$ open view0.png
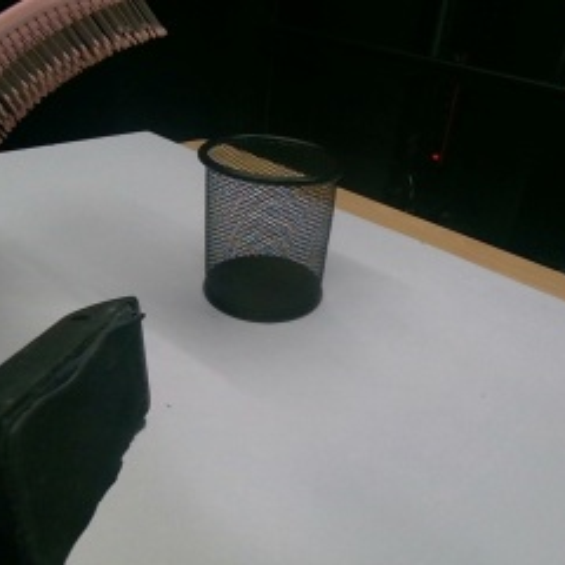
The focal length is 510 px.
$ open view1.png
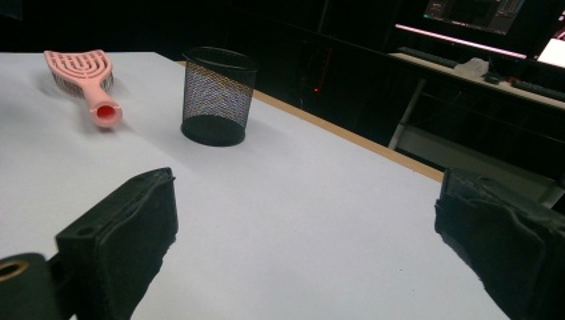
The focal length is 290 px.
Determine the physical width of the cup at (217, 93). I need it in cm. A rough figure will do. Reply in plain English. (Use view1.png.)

8 cm wide.

